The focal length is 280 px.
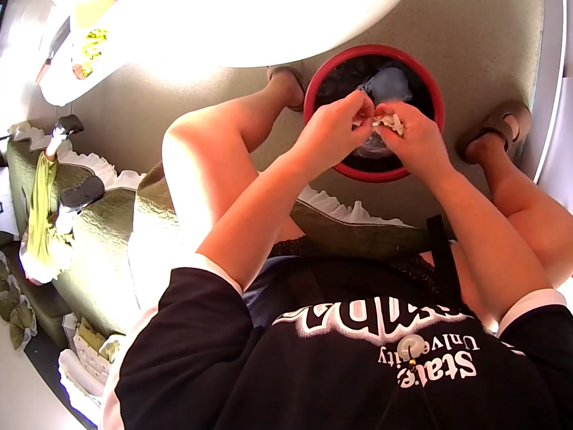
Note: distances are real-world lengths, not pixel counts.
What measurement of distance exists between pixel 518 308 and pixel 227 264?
34.2 centimetres

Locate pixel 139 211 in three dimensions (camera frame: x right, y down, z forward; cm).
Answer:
(-33.3, -0.7, 56.5)

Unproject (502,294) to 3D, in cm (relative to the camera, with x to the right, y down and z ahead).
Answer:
(24.7, 9.7, 24.1)

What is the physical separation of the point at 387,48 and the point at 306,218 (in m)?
0.342

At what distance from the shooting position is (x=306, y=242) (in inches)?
19.01

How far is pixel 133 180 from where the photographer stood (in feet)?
2.652

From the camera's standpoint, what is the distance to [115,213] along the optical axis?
2.217ft

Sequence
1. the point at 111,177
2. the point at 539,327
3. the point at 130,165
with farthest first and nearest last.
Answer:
the point at 130,165, the point at 111,177, the point at 539,327

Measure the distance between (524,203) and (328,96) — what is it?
1.259 ft

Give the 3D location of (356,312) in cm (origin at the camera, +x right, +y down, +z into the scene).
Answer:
(6.2, 9.0, 24.1)

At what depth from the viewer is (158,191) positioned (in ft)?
1.859

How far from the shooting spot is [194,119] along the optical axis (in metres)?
0.374

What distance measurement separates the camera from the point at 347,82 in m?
0.451

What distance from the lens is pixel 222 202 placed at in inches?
14.85

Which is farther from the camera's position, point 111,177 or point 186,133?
point 111,177

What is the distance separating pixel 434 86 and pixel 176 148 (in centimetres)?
40.3

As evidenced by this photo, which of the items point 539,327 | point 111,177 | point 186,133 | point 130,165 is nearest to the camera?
point 539,327

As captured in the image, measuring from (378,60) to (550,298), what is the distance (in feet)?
1.425

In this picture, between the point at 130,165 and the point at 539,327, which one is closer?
the point at 539,327

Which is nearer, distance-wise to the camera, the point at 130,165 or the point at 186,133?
the point at 186,133

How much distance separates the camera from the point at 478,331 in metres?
0.186

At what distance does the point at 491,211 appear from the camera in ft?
0.862

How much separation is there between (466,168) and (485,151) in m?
0.183
